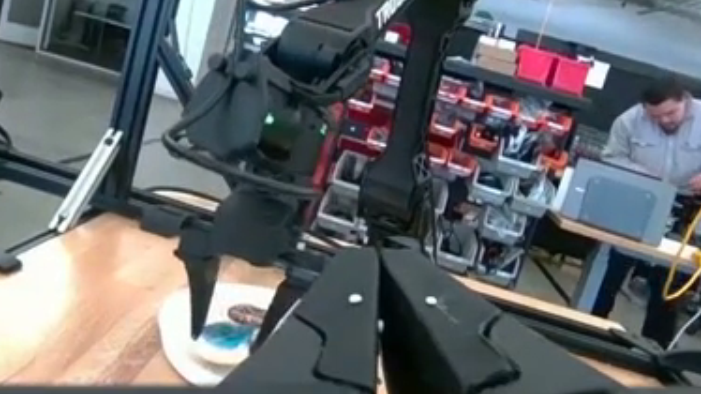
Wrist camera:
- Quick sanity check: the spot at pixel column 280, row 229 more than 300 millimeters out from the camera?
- Yes
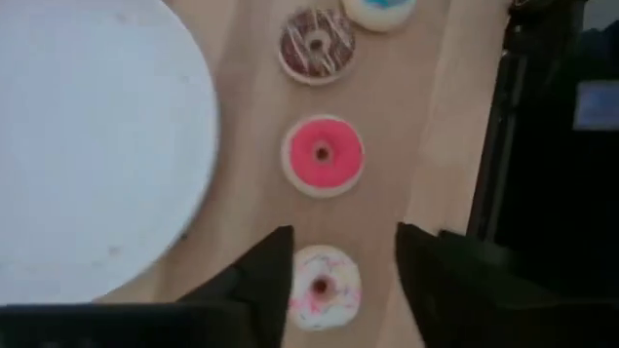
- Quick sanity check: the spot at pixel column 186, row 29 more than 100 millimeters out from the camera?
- Yes
